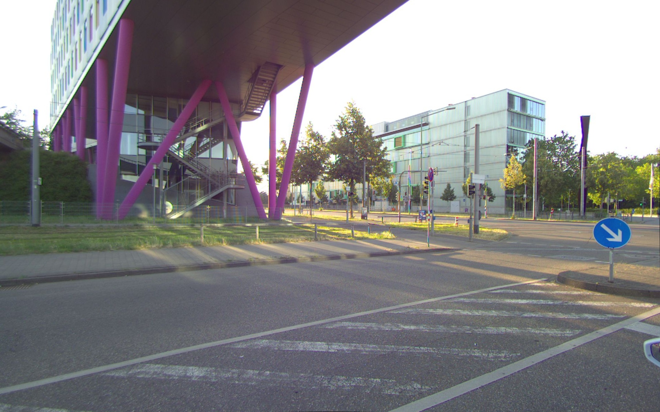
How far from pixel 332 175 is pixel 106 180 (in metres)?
22.7

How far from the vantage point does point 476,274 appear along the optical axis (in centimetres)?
799

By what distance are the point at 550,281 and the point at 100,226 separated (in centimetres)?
2173

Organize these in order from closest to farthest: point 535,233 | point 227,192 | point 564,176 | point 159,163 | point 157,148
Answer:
point 535,233
point 157,148
point 159,163
point 227,192
point 564,176

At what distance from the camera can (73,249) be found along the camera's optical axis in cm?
1003

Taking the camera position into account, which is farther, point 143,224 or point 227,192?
point 227,192

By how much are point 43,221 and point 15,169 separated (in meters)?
13.0

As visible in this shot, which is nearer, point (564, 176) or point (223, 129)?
point (223, 129)

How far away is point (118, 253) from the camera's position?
31.4 feet

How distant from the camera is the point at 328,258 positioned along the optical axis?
34.6ft

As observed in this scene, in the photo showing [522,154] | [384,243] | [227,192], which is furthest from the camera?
[522,154]

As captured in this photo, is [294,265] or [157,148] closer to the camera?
[294,265]

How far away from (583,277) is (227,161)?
110ft

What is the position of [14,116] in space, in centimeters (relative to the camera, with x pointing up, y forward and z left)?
(1336, 5087, 4772)

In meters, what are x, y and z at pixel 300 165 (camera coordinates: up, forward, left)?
(5.78, 47.65, 4.44)

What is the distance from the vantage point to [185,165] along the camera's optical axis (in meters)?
32.3

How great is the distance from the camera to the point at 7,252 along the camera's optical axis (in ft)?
30.2

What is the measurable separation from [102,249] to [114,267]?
9.68 feet

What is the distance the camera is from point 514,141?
75550 mm

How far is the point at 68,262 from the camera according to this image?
8335 millimetres

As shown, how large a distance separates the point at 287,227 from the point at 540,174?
55179 mm

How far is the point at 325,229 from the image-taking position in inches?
788

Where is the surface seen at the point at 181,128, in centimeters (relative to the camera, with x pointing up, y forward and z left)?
(694, 3056, 1365)
